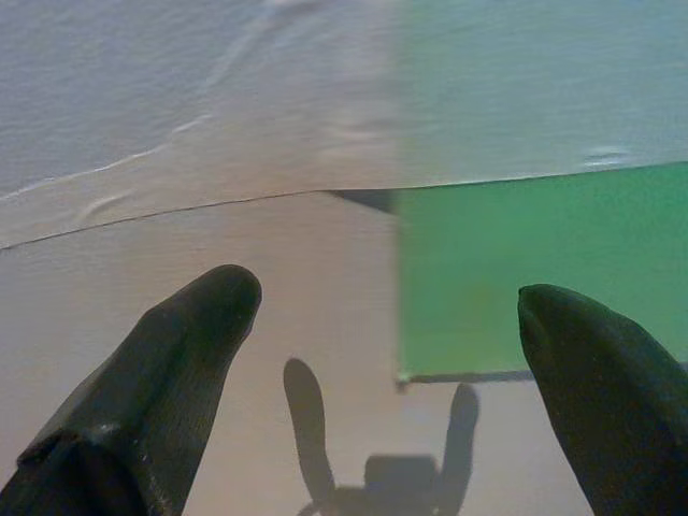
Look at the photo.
The camera is separated from the point at (x=131, y=165) by 0.124 m.
The camera is separated from the point at (x=9, y=262) by 0.140 m.
The camera is separated from the point at (x=602, y=112) by 0.115 m.
The camera is separated from the point at (x=602, y=419) by 0.073 m.
The camera is separated from the point at (x=247, y=44) by 0.103 m.
The camera is separated from the point at (x=65, y=275) by 0.142 m.
